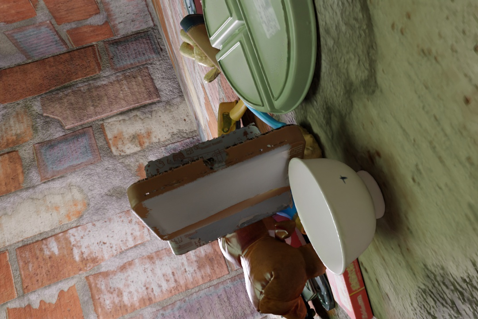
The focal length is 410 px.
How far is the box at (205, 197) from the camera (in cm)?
50.0
